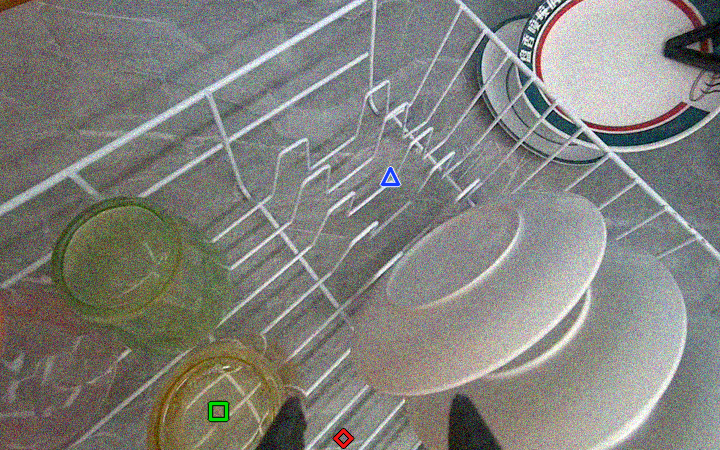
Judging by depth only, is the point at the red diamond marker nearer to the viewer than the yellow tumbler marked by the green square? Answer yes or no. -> no
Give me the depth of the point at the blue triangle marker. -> roughly 37.7 centimetres
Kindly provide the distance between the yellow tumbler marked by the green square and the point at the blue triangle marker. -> roughly 23.6 centimetres
